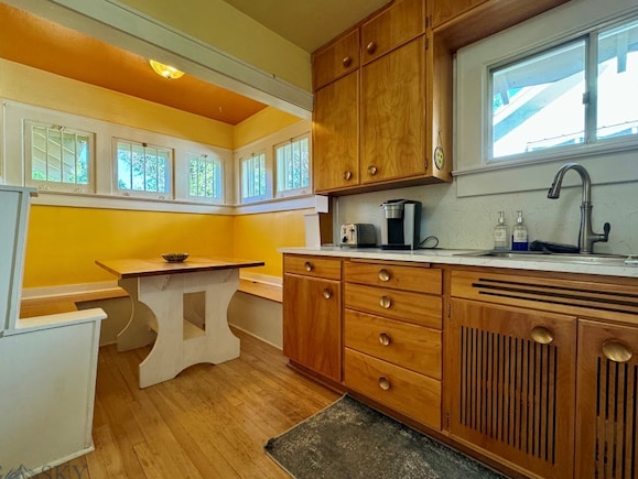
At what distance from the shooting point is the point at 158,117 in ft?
10.3

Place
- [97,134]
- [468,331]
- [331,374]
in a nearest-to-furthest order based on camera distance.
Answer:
[468,331] → [331,374] → [97,134]

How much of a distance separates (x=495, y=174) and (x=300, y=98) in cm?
146

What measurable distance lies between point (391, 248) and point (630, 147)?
1138mm

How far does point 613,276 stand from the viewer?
3.04 ft

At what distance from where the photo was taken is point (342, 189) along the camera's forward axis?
213 cm

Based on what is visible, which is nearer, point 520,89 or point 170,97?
point 520,89

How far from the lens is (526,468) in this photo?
1116 millimetres

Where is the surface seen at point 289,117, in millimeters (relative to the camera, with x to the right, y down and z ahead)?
(-327, -1301, 2991)

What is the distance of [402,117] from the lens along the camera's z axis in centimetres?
174

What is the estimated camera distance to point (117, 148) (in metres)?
2.85

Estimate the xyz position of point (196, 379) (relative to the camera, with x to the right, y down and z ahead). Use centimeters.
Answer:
(-87, 99, 195)

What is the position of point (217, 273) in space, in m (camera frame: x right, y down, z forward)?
(-0.82, 0.27, 2.21)

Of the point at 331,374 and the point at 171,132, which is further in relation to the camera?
the point at 171,132

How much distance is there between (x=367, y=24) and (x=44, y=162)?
2969 millimetres

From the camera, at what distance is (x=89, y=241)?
268cm

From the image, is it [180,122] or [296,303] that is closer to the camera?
[296,303]

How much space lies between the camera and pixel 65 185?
2.55m

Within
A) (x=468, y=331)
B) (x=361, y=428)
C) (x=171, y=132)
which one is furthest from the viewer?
(x=171, y=132)

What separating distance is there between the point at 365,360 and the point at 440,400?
0.41 metres

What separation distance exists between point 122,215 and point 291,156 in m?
1.89

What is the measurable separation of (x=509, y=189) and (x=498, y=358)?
92 centimetres

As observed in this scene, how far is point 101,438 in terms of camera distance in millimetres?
1342
